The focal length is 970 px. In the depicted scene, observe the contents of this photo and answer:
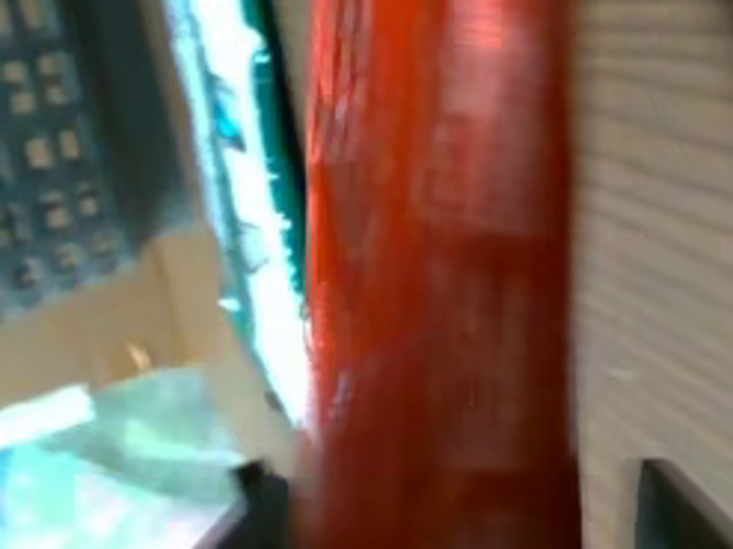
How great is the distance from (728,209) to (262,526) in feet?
0.202

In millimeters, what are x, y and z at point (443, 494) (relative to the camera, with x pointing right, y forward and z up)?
(7, 81, -18)

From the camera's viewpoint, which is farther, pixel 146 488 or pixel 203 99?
pixel 146 488

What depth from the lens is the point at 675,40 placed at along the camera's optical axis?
0.106 metres

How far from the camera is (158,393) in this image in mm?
1051

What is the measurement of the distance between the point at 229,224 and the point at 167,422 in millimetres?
739

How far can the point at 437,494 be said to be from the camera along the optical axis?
0.081 meters

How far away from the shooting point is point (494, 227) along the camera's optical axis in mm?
81

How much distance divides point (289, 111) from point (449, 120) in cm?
20.4

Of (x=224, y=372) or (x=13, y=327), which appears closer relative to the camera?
(x=224, y=372)

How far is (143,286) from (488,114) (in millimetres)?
929

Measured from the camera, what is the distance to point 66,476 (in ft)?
3.449

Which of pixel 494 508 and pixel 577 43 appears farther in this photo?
pixel 577 43

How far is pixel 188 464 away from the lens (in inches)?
42.91

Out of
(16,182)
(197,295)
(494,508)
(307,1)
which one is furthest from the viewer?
(197,295)

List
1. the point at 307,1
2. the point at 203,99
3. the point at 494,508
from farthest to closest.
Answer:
the point at 203,99 → the point at 307,1 → the point at 494,508

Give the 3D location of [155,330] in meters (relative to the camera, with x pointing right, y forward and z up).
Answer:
(-0.210, 1.004, -0.055)

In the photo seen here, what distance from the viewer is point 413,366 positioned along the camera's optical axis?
0.081m

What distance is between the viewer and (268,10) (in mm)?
267

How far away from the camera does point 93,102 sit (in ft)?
1.763

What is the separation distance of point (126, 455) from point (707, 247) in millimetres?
1015

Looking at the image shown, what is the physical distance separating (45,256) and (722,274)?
490 mm

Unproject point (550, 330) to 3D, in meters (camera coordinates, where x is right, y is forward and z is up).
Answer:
(0.016, 0.082, -0.005)
